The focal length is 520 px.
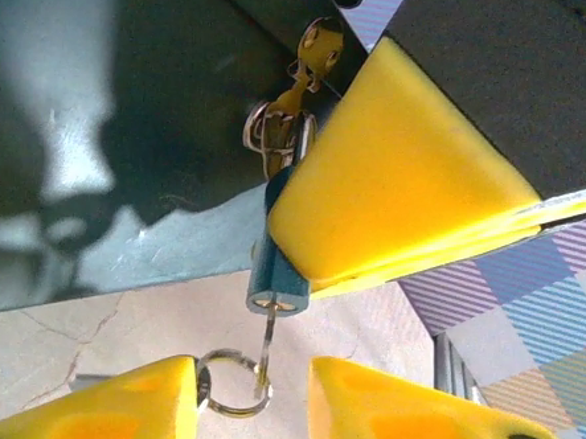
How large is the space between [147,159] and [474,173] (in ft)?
0.17

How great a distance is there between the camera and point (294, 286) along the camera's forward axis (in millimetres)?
91

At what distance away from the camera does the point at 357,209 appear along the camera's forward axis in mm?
84

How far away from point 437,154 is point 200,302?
0.638 ft

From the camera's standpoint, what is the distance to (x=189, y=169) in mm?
94

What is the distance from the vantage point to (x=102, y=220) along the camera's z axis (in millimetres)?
84

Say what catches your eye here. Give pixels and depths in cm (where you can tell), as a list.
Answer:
- key (266,339)
- gold clasp (316,45): 10.1 cm
- small blue lock barrel (278,277): 9.1 cm
- ring (233,382)

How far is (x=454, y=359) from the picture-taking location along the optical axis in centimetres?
65.1

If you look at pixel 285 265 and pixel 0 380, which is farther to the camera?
pixel 0 380

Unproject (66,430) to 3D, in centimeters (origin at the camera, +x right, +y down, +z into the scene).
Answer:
(-3.1, 2.9, 7.0)

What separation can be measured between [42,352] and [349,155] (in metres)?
0.13

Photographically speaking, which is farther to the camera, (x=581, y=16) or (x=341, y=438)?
(x=581, y=16)

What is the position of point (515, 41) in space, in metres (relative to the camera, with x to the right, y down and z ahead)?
(0.035, -0.028, 0.082)

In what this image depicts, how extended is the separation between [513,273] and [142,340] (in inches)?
21.35

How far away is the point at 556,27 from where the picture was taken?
0.08m

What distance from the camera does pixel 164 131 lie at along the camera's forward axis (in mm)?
83

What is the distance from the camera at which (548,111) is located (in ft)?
0.26
